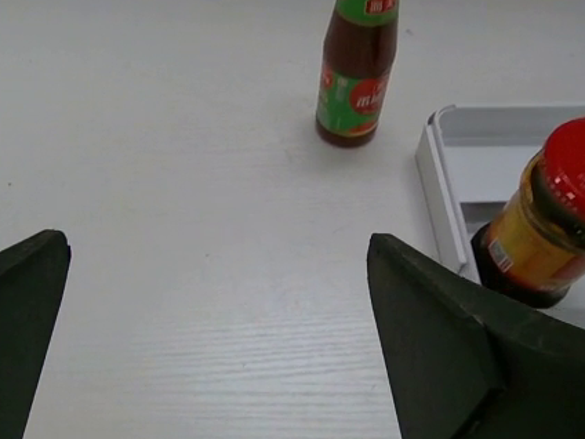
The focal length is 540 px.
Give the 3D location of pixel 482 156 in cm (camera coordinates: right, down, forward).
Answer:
(15.2, -5.1, 45.3)

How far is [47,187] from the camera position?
0.430 m

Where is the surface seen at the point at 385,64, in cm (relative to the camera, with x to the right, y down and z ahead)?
(6.6, -11.1, 39.0)

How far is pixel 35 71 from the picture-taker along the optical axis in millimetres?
496

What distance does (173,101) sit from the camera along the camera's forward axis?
482mm

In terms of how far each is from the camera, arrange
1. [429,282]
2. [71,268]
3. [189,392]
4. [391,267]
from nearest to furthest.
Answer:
[429,282] → [391,267] → [189,392] → [71,268]

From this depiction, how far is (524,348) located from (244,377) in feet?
1.008

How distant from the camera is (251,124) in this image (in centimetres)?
47.1

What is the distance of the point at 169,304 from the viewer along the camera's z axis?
15.15 inches

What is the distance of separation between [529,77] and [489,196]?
0.153 m

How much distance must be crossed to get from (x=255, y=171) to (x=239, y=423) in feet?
0.638

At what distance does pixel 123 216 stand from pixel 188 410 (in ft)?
0.518

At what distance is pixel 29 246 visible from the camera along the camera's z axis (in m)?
0.126

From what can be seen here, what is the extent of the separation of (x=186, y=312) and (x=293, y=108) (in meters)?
0.207

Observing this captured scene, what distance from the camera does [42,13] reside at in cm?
53.8

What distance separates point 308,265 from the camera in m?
0.406

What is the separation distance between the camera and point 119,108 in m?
0.475

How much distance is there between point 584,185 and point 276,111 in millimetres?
269

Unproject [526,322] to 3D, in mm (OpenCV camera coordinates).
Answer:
(36, 16, 90)

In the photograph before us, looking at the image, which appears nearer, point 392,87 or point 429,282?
point 429,282

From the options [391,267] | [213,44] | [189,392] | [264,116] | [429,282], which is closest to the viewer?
[429,282]

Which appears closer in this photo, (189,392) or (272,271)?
(189,392)

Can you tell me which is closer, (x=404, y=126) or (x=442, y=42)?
(x=404, y=126)
